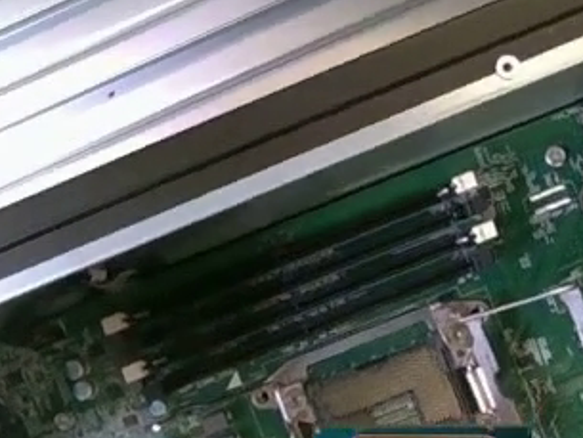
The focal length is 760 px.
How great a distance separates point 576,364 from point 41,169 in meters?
0.246

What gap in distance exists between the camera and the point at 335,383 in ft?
0.975

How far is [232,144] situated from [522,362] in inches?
7.31

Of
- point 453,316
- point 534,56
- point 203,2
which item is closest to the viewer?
point 534,56

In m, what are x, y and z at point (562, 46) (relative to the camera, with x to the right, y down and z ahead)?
(0.055, -0.035, 0.153)

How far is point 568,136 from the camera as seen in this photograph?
298mm

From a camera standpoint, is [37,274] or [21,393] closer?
[37,274]

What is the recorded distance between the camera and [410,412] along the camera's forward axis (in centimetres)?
29.1

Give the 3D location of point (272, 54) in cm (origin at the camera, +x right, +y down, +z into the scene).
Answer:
(-0.7, -7.1, 33.9)

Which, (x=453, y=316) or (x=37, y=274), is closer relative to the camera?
(x=37, y=274)

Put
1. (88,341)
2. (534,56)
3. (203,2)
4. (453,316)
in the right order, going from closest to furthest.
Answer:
1. (534,56)
2. (453,316)
3. (88,341)
4. (203,2)

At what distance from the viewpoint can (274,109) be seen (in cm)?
15.8

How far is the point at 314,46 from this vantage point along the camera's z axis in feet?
1.104

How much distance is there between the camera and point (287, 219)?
12.20 inches

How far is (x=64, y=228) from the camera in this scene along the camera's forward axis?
0.162 metres

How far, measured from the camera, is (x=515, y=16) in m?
0.154

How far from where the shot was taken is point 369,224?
0.301 m

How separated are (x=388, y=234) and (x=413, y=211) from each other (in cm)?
1.3

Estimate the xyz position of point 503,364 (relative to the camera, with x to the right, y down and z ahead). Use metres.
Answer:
(0.086, 0.059, 0.294)

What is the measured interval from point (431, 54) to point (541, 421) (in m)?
0.193

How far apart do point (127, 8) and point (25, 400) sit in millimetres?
175

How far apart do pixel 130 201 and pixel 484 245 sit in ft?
0.570

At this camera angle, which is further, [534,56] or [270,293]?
[270,293]
